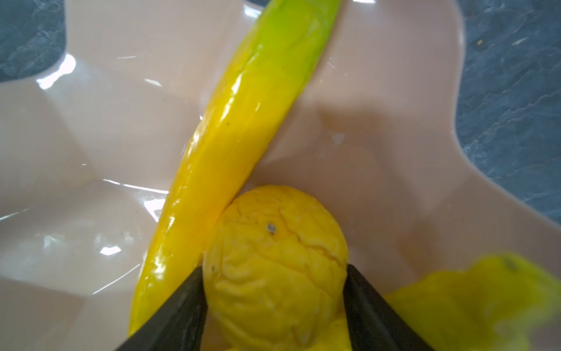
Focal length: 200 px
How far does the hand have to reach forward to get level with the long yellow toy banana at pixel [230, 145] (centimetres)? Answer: Still 1.5 centimetres.
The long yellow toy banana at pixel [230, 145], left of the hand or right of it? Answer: The answer is left.
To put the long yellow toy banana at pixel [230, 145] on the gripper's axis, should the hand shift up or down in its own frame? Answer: Go up.
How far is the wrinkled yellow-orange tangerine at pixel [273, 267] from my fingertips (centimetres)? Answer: Something like 2.7 centimetres.
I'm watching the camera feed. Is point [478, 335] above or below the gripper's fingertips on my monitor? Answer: In the photo, point [478, 335] is below the gripper's fingertips.
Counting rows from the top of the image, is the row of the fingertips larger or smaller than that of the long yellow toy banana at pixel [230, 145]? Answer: The row number is larger for the fingertips.
